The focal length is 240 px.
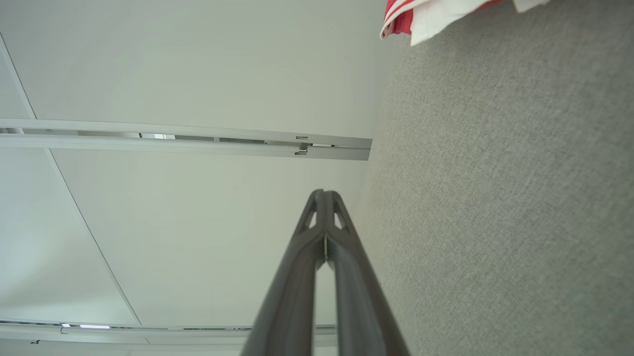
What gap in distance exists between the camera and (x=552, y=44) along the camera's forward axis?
0.120 m

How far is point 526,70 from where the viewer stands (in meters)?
0.134

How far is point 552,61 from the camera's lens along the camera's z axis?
0.120 meters

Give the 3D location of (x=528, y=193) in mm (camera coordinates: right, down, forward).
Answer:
(117, 10, 132)

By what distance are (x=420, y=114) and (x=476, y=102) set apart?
7.9 cm

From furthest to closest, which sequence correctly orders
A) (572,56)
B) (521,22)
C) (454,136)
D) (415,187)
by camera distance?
(415,187), (454,136), (521,22), (572,56)

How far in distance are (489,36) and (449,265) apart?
0.566 ft

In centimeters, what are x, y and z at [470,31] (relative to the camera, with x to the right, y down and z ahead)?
(11.6, -10.9, 18.0)

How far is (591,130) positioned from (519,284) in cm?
9.0

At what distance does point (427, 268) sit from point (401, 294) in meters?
0.072

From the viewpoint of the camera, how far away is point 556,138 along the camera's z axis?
11.8 cm

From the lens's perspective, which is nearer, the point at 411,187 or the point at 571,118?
the point at 571,118

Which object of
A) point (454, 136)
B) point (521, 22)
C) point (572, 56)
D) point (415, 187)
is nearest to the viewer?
point (572, 56)

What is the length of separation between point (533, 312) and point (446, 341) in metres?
0.095

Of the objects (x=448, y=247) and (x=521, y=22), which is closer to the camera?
(x=521, y=22)

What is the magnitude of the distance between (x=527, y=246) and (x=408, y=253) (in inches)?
5.51

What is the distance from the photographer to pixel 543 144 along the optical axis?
0.124 meters

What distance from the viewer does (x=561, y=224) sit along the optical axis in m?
0.115

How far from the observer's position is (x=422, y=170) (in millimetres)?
242

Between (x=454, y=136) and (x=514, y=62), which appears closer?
(x=514, y=62)

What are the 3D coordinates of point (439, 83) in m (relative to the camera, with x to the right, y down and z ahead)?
(0.111, -0.083, 0.219)

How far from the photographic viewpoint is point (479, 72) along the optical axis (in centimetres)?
17.0

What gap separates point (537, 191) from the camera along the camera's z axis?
12.7 cm
